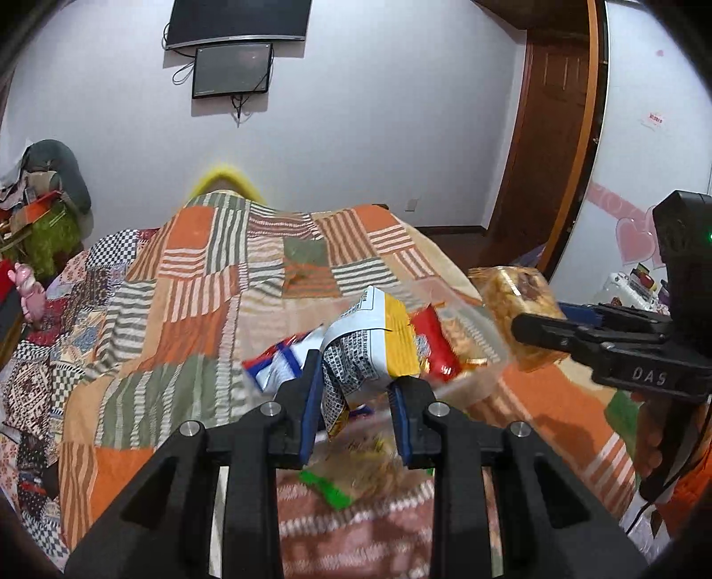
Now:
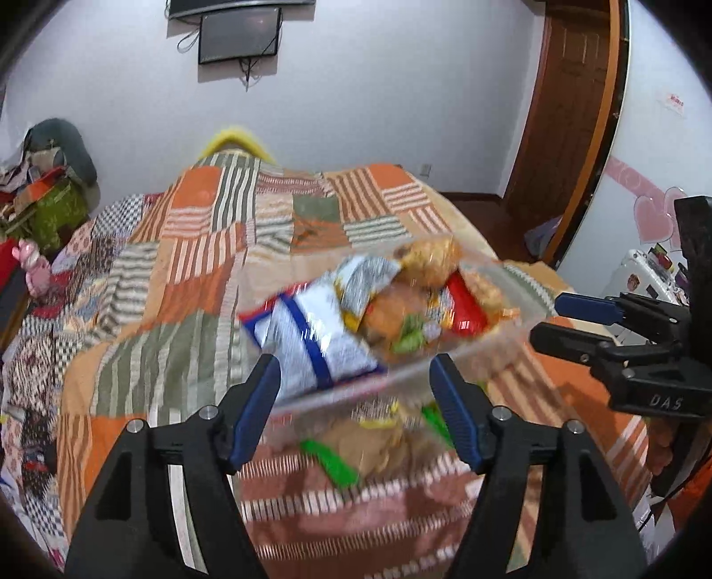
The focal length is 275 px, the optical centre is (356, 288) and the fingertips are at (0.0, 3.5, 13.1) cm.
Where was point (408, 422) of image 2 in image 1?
[392, 454]
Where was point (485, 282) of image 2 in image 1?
[458, 330]
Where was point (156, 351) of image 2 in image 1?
[161, 389]
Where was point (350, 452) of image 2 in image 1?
[343, 481]
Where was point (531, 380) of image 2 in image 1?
[507, 412]
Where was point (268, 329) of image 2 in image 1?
[269, 375]
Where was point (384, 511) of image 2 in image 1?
[374, 531]
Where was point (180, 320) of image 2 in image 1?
[181, 362]
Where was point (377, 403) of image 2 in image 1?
[366, 439]
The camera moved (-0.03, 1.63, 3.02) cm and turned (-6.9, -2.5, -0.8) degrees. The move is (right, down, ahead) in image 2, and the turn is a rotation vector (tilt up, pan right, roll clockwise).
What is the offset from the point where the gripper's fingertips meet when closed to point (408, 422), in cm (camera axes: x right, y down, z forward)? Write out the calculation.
Same point in image 1: (392, 454)
Lens distortion: too large to triangulate
Depth ≈ 16.1 cm
Right of the camera ≈ 3.3 cm
Down from the camera ≈ 8.7 cm
Offset = (right, down, depth) - fingertips = (3.3, 8.7, 16.1) - (0.0, 3.5, 13.1) = (3.3, 5.2, 3.0) cm
Is that point where the fingertips would close? no
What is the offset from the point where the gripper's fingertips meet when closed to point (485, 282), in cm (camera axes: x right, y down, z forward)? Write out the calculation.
Same point in image 1: (458, 330)
Lens distortion: too large to triangulate
Depth ≈ 25.8 cm
Right of the camera ≈ 13.1 cm
Down from the camera ≈ -0.6 cm
Offset = (right, down, depth) - fingertips = (13.1, -0.6, 25.8) - (0.0, 3.5, 13.1) = (13.1, -4.1, 12.7) cm
Is that point where the fingertips would close? no
